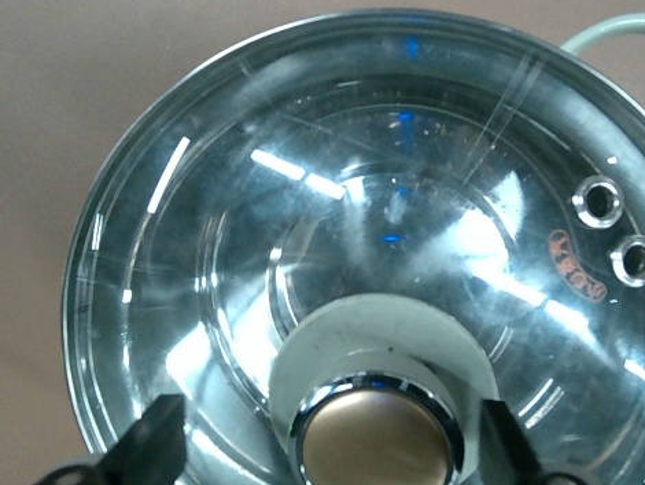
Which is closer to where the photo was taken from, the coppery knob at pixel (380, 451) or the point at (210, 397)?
coppery knob at pixel (380, 451)
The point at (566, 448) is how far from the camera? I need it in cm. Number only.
20.9
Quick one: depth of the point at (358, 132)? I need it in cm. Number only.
19.9
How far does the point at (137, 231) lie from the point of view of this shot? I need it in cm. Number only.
20.4
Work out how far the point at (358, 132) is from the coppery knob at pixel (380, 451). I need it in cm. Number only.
11.2
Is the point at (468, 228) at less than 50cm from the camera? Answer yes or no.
yes
